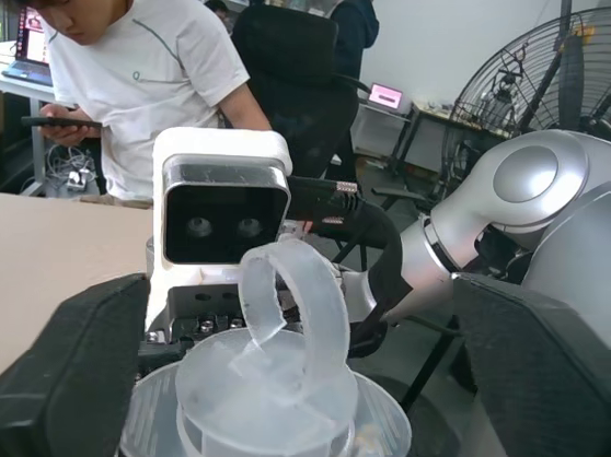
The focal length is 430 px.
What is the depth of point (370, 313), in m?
0.317
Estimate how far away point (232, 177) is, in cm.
14.2
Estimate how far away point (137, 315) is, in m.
0.090
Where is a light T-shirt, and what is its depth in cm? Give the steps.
Location: (164, 65)
Endpoints: (89, 115), (232, 44)
Size in the image = sqrt((232 - 89)**2 + (115 - 44)**2) = 160 px
True size ~ 37.4 cm
Distance = focal length * true size / size in the image = 430 * 37.4 / 160 = 100.5 cm
